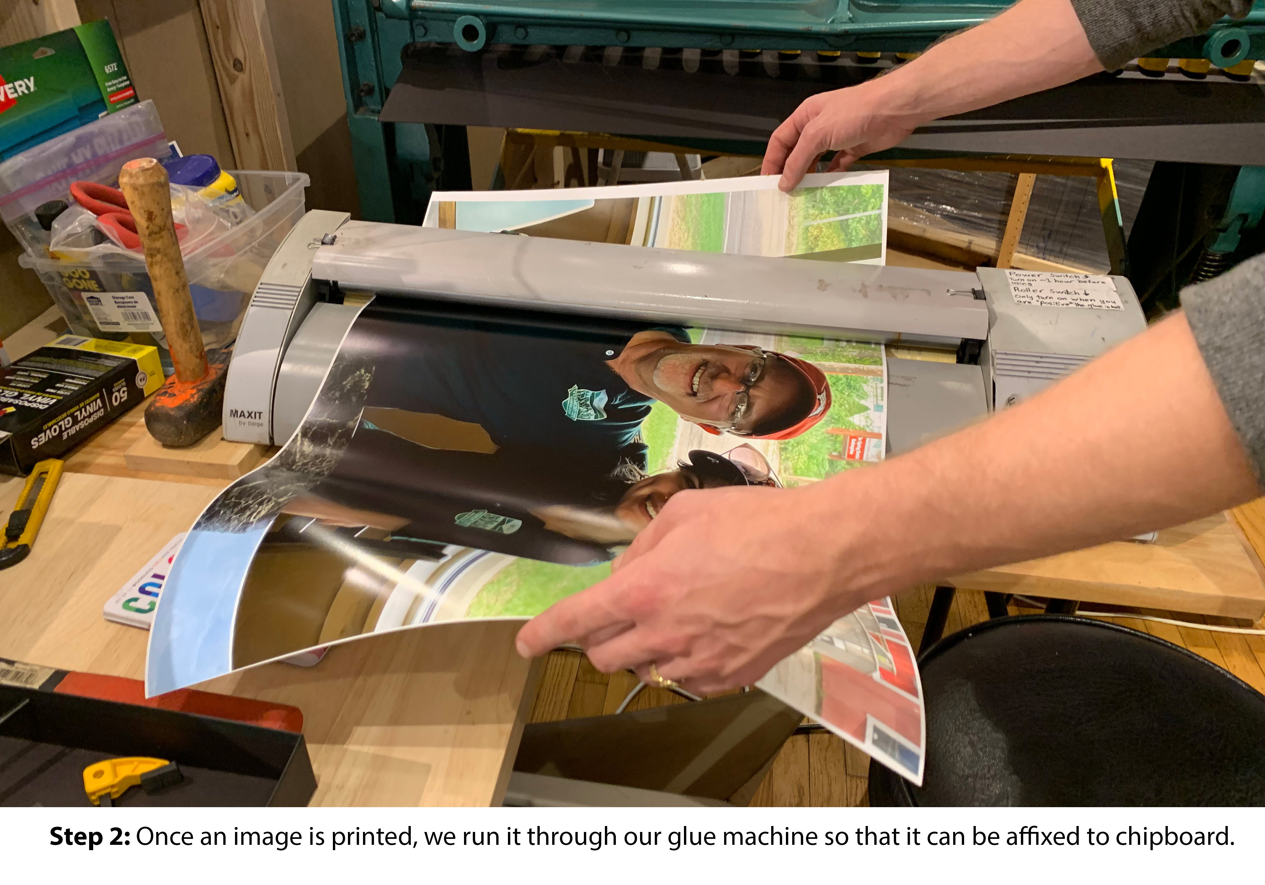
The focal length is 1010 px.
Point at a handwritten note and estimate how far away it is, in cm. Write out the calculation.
Location: (1064, 290)
Endpoints: (1011, 285), (1118, 297)
Apparent span = sqrt((1118 - 1011)^2 + (297 - 285)^2) = 108 px
Actual span: about 8.2 cm
Distance = focal length * actual span / apparent span = 1010 * 8.2 / 108 = 76.7 cm
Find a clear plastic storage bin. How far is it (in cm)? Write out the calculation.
Location: (208, 270)
Endpoints: (66, 320), (301, 217)
Apparent span = sqrt((301 - 66)^2 + (320 - 217)^2) = 257 px
Actual span: about 21.6 cm
Distance = focal length * actual span / apparent span = 1010 * 21.6 / 257 = 84.9 cm
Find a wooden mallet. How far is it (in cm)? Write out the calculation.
Location: (175, 314)
Endpoints: (144, 157), (195, 441)
Apparent span = sqrt((195 - 144)^2 + (441 - 157)^2) = 289 px
Actual span: about 20.7 cm
Distance = focal length * actual span / apparent span = 1010 * 20.7 / 289 = 72.3 cm
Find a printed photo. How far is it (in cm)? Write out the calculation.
Location: (539, 480)
Endpoints: (185, 543), (881, 423)
Apparent span = sqrt((881 - 185)^2 + (543 - 423)^2) = 706 px
Actual span: about 44.9 cm
Distance = focal length * actual span / apparent span = 1010 * 44.9 / 706 = 64.2 cm
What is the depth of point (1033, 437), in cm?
43.8
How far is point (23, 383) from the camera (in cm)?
75.7
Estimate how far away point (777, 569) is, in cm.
47.7
